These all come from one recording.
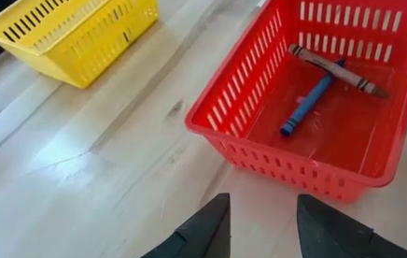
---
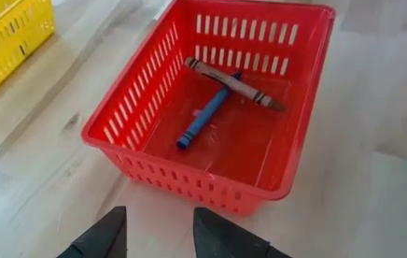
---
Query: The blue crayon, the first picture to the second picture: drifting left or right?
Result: left
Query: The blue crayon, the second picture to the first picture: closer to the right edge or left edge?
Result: right edge
